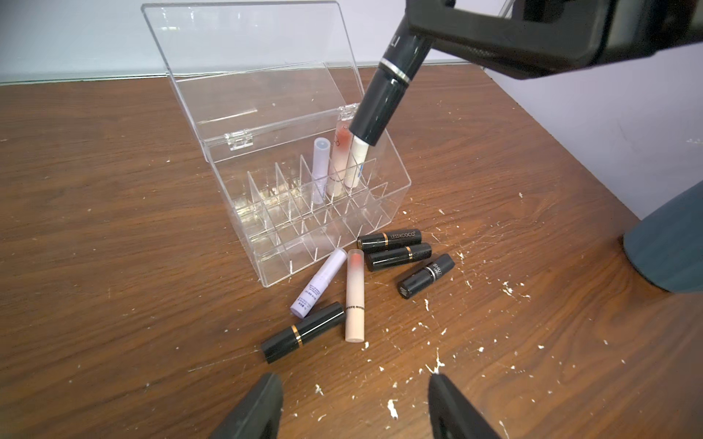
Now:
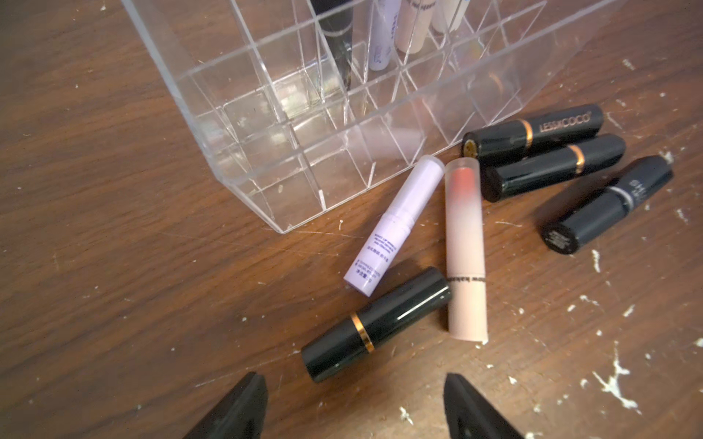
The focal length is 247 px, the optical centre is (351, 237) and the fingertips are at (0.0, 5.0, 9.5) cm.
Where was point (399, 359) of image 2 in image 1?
[317, 356]
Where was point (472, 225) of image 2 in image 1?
[358, 280]
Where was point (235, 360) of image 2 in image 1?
[217, 355]
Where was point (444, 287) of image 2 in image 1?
[342, 311]
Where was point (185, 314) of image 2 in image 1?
[189, 327]
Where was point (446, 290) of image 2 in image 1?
[343, 313]
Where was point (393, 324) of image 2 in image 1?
[314, 330]
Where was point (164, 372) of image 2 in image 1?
[168, 362]
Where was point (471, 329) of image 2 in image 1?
[355, 333]
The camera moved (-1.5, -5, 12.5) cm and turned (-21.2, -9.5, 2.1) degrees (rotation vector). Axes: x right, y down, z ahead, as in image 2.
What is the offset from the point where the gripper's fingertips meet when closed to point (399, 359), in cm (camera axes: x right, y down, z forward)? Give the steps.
Match in image 1: (317, 356)
Lens distortion: small
With the camera's turn undone = (317, 356) rotated by (21.2, 9.5, -2.1) degrees = (362, 256)
Shift in y = 256 - 359 = -103 px
Pixels from centre = 256 - 237 = 19 px
Depth = (focal length * move down - pixels from centre * move ahead) / shift = (247 * (-5) - 19 * 12.5) / (-103) = (-1235 - 237.5) / (-103) = -1472.5 / (-103) = 14.3 cm
Right of the camera ~ 2.8 cm
Down from the camera ~ 6.6 cm
Offset = (right, down, depth) - fingertips = (2.8, 6.6, 14.3) - (0.0, 5.0, 9.5) = (2.8, 1.6, 4.8) cm
Between the fingers? no
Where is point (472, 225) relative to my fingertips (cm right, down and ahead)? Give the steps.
Match in image 1: (358, 280)
Lens distortion: small
With the camera's turn undone = (358, 280) rotated by (21.2, 9.5, -2.1) degrees = (400, 186)
Shift in x = 400 - 472 = -72 px
Pixels from centre = 400 - 351 = 49 px
Depth = (focal length * move right - pixels from centre * move ahead) / shift = (247 * (-1.5) - 49 * 12.5) / (-72) = (-370.5 - 612.5) / (-72) = -983 / (-72) = 13.7 cm
Right of the camera = (x - centre x) * depth / focal length = (472 - 351) * 13.7 / 247 = 6.7 cm
Down from the camera = (y - centre y) * depth / focal length = (225 - 237) * 13.7 / 247 = -0.7 cm
Offset = (right, down, depth) - fingertips = (6.7, -0.7, 13.7) - (0.0, 5.0, 9.5) = (6.7, -5.7, 4.2) cm
Between the fingers? no
